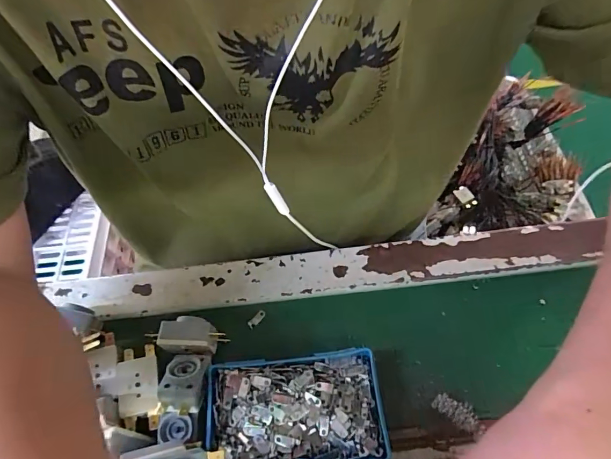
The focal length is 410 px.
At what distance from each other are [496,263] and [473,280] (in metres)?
0.024

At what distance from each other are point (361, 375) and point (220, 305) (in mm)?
125

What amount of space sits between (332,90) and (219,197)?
0.129 m

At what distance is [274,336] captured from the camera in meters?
0.329

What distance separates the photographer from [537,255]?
33.1 cm

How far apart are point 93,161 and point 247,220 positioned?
0.397ft

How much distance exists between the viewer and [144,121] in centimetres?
25.2

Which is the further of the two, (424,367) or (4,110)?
(424,367)

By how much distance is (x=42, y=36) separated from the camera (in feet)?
0.636

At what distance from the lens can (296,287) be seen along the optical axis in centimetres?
33.4

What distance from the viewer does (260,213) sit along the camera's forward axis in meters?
0.336

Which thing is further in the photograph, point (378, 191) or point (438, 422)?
point (378, 191)

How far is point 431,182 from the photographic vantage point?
367 millimetres

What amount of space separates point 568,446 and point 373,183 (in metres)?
0.229

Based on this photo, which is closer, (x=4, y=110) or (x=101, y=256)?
(x=4, y=110)

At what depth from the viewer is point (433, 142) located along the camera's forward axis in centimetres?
32.5

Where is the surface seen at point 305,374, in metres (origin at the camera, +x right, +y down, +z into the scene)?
(0.000, 0.102, 0.287)

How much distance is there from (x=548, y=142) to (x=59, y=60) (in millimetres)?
930

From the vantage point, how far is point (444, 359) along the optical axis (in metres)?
0.298

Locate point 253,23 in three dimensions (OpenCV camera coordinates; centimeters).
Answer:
(-2.7, -10.8, 21.4)

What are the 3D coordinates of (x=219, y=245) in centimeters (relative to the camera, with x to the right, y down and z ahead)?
(-7.8, 1.5, 36.8)

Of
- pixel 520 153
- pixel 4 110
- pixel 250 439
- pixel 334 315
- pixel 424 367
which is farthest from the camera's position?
pixel 520 153

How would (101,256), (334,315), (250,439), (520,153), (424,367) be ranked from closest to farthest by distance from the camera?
(250,439) → (424,367) → (334,315) → (101,256) → (520,153)
